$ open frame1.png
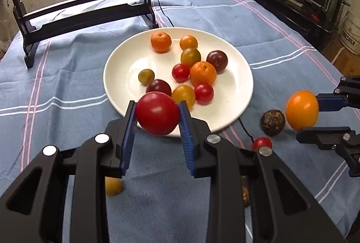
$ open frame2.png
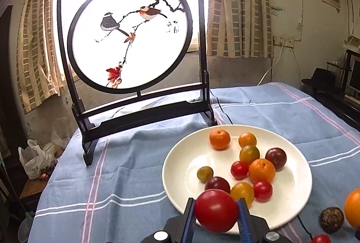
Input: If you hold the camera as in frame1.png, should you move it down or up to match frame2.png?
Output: Up.
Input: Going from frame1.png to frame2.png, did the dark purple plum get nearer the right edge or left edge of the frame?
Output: Right edge.
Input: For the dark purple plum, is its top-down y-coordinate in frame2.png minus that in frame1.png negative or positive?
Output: Positive.
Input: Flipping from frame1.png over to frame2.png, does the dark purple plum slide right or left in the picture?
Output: Right.
